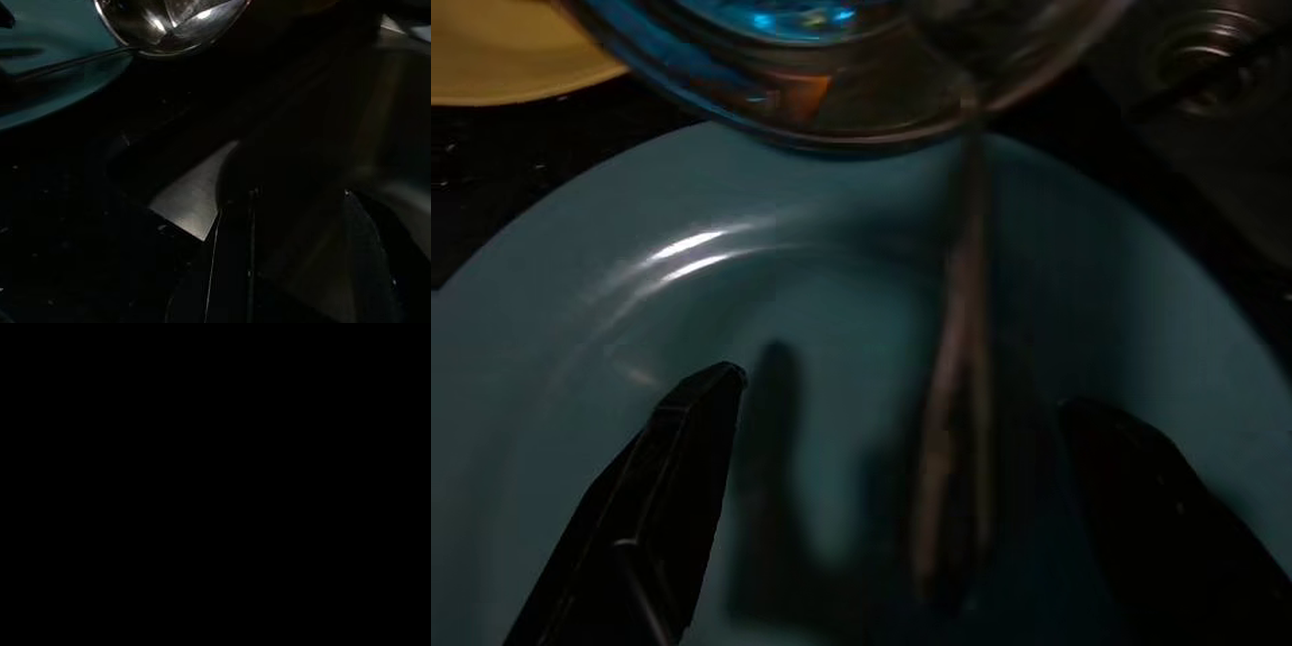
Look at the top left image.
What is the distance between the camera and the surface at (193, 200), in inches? 10.4in.
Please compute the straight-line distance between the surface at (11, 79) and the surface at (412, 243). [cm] 25.6cm.
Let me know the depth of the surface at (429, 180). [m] 0.504m.
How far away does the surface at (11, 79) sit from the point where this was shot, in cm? 27.6cm.
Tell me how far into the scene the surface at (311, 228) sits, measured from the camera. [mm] 467mm.
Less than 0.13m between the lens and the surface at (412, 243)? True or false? True.
